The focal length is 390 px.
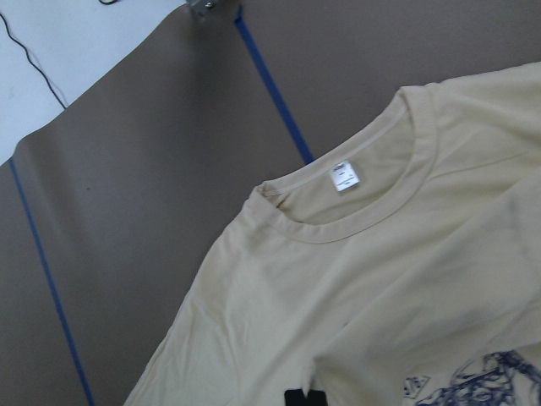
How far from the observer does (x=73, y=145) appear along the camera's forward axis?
51.9 cm

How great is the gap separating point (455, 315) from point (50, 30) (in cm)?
77.9

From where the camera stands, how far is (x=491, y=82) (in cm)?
31.5

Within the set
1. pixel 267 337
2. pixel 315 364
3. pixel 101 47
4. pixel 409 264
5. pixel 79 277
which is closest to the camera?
pixel 315 364

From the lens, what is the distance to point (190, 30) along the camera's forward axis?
0.445m

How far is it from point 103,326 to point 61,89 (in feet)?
1.401

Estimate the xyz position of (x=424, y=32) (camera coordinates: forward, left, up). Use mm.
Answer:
(343, -135, 149)

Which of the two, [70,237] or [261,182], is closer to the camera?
[261,182]

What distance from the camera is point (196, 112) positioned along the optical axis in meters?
0.441

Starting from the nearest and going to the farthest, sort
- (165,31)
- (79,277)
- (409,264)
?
(409,264)
(165,31)
(79,277)

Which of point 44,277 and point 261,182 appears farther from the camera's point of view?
point 44,277

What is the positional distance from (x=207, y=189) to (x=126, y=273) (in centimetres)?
15.4

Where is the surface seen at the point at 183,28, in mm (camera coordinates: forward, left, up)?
(449, 101, 199)

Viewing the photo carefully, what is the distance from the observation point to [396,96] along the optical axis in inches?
13.81

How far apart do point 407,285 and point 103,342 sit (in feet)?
1.324

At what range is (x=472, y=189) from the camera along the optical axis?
1.056 ft

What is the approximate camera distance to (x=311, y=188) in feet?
1.253

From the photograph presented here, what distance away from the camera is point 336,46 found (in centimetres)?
37.6

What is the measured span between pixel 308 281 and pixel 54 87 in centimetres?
58.6

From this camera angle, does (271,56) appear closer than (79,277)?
Yes

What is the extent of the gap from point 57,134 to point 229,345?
36.6 cm

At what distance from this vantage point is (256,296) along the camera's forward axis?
40.3 cm

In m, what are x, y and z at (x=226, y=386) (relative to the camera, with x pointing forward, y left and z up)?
(0.414, 0.047, -0.195)
